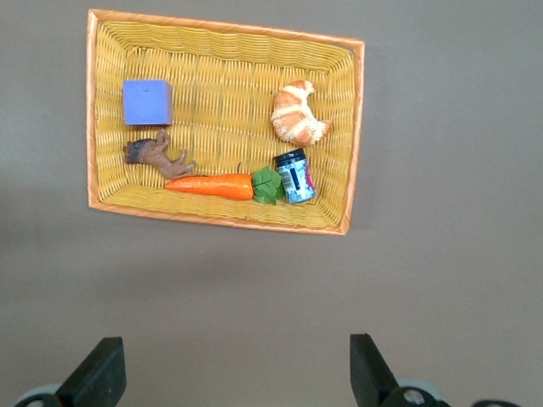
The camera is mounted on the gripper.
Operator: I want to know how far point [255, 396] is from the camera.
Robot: About 669 mm
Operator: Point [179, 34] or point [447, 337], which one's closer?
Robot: Point [179, 34]
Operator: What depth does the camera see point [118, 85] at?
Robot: About 579 mm
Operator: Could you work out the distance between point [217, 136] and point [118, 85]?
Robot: About 168 mm
